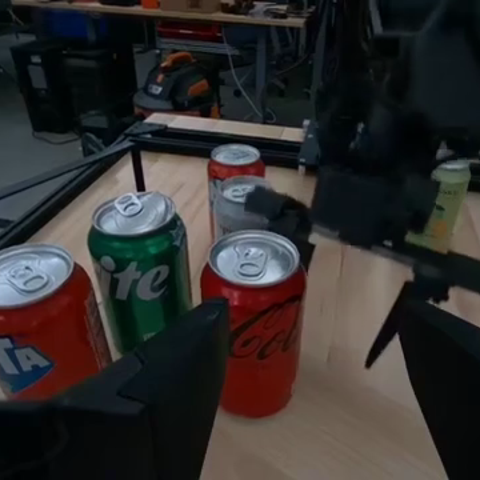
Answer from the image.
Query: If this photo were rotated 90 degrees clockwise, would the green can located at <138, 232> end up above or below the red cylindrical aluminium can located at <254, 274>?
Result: above
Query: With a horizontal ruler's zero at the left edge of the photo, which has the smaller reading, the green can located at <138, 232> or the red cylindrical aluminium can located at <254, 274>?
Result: the green can
